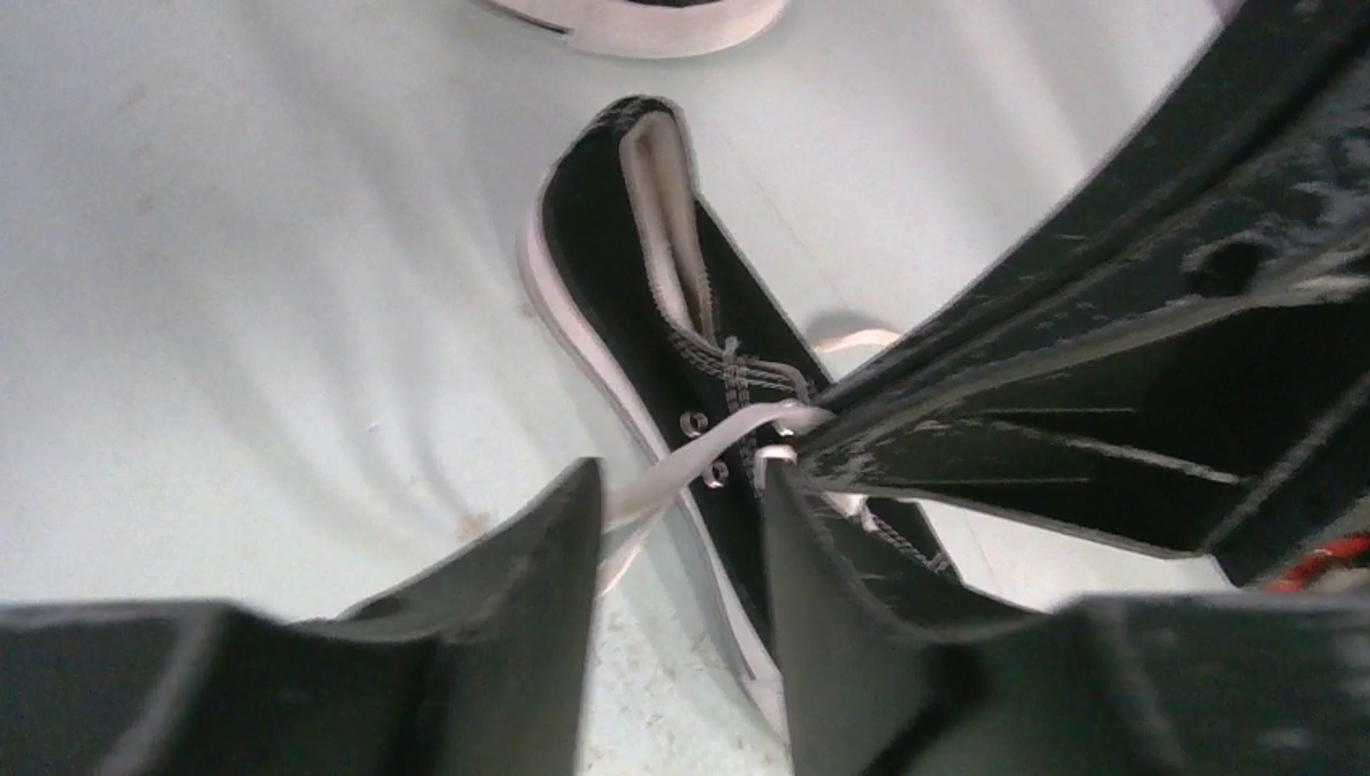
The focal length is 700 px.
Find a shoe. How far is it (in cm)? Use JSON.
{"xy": [648, 295], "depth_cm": 19.2}
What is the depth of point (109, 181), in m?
0.181
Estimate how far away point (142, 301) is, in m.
0.180
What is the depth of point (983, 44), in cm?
36.2
